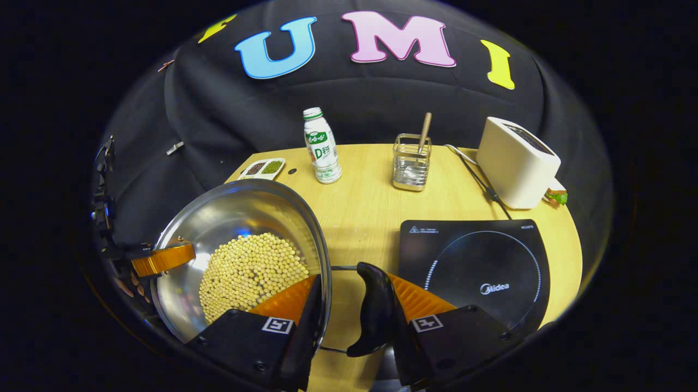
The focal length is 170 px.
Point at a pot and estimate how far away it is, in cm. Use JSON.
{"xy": [240, 218], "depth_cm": 21.5}
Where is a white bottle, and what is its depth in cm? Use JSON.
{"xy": [320, 144], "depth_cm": 35.3}
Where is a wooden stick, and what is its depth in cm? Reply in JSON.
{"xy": [425, 126], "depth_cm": 34.7}
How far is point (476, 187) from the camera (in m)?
0.351
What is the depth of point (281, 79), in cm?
45.6
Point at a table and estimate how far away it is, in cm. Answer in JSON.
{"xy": [360, 207], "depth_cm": 36.1}
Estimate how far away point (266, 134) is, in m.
0.614
